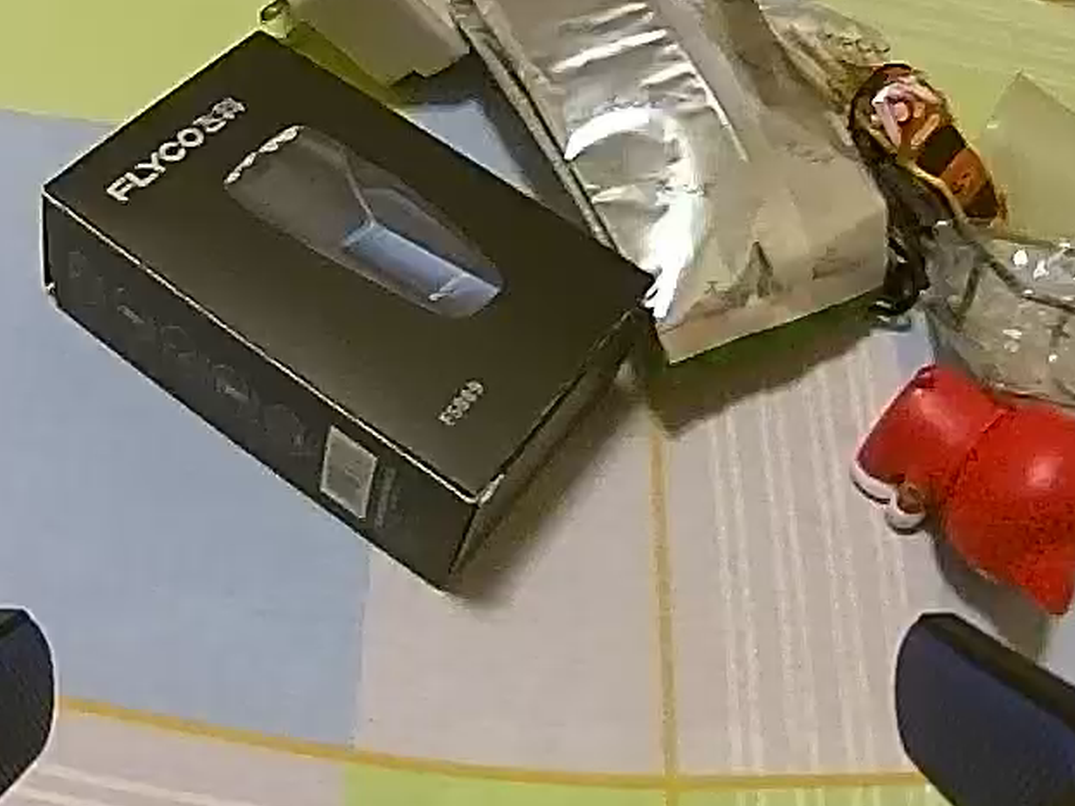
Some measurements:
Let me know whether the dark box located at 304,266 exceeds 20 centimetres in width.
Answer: No.
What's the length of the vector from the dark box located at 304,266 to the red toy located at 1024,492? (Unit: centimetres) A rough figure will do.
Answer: 18 centimetres.
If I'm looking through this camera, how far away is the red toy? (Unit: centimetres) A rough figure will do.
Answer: 29 centimetres.
